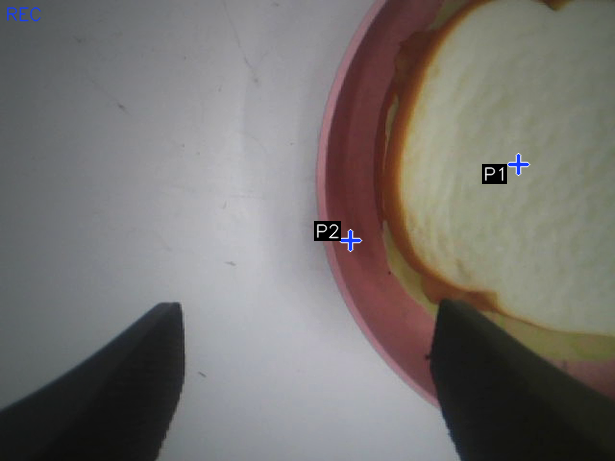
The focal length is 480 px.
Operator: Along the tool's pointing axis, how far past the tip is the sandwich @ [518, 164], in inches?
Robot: ~1.7 inches
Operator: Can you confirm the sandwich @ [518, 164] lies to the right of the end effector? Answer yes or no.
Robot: Yes
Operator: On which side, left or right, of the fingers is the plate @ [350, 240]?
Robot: Right
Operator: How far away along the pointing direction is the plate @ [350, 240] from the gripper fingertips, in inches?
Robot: ~3.1 inches
